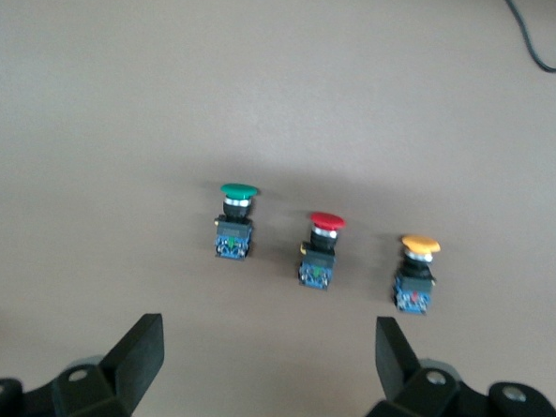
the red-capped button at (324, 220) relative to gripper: 2 in right, then 0 in up, then 9 in forward
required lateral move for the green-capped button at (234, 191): Left
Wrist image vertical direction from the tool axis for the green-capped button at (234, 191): Up
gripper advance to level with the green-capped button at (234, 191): 9 in
